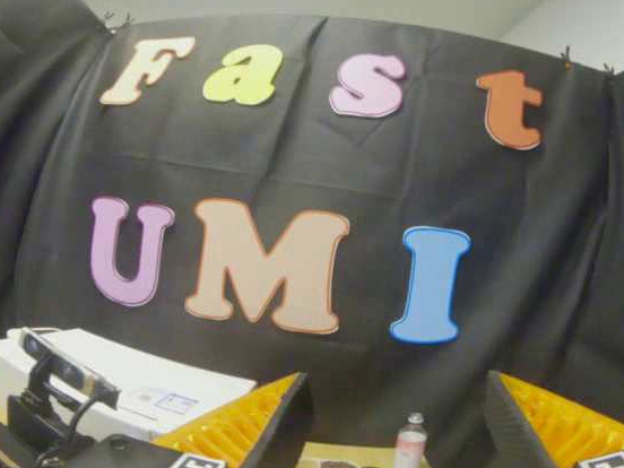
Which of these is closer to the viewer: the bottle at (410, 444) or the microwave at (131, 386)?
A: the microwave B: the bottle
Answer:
A
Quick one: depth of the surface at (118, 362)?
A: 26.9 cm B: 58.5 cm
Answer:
B
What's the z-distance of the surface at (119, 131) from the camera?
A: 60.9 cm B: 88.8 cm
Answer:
B
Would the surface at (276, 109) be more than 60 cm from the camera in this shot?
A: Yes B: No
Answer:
A
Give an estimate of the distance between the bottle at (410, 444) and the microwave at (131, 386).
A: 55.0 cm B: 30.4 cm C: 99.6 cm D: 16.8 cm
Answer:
A
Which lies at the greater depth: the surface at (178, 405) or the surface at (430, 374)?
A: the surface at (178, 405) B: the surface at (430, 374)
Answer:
B
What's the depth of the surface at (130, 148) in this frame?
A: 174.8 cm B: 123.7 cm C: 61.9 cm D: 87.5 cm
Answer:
D
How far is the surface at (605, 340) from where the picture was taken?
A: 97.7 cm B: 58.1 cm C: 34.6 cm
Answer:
B
